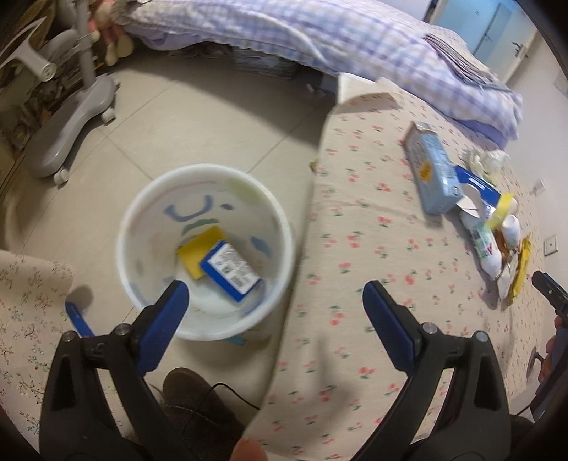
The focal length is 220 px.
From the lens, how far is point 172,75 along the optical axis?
77.1 centimetres

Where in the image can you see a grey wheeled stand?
(75, 116)

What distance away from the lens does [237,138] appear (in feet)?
2.092

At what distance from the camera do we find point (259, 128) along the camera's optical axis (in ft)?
2.165

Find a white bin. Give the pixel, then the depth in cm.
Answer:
(149, 226), 23.7 cm

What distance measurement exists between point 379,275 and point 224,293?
251mm

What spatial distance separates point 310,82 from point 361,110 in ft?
2.189

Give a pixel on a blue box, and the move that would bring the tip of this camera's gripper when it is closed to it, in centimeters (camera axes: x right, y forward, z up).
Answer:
(231, 271), offset (-6.7, 19.3, -3.8)

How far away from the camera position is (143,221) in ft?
0.727

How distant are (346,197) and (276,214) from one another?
79 mm

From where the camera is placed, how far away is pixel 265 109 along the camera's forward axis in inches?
27.55

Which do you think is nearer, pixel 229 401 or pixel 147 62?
pixel 229 401

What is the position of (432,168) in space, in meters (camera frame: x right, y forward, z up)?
(0.182, 0.200, 0.064)

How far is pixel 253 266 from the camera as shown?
0.371 metres

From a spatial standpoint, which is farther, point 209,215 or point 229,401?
point 229,401

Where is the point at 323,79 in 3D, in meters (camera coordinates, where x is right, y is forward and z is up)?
(0.199, 0.742, 0.592)

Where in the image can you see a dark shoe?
[191, 401]

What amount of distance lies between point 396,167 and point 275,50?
503 millimetres

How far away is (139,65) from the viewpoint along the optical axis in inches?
32.29

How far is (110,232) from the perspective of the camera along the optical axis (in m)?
0.489

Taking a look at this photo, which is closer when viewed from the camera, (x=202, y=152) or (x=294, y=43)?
(x=294, y=43)
